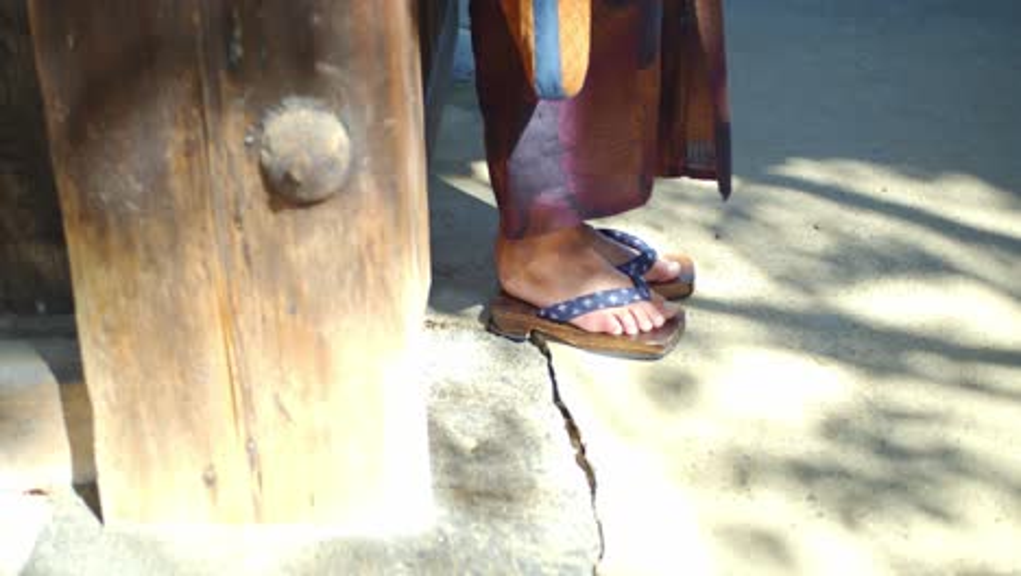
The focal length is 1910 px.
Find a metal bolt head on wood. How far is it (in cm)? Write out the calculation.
Position in the image: (304, 151)
Endpoints: (295, 99), (313, 201)
Apparent size = √((313 - 295)² + (201 - 99)²) = 104 px
Actual size ≈ 9.5 cm
Depth = focal length × actual size / apparent size = 1910 × 9.5 / 104 = 174.5 cm
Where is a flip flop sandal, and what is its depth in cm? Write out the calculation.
Position in the image: (574, 337)
Endpoints: (491, 315), (681, 332)
Apparent size = √((681 - 491)² + (332 - 315)²) = 191 px
Actual size ≈ 23.4 cm
Depth = focal length × actual size / apparent size = 1910 × 23.4 / 191 = 234.0 cm
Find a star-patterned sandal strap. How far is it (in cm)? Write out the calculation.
Position in the image: (596, 302)
Endpoints: (539, 317), (649, 289)
Apparent size = √((649 - 539)² + (317 - 289)²) = 114 px
Actual size ≈ 13.9 cm
Depth = focal length × actual size / apparent size = 1910 × 13.9 / 114 = 232.9 cm
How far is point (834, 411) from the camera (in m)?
2.291
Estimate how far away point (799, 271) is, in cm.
261.4
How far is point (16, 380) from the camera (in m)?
1.963
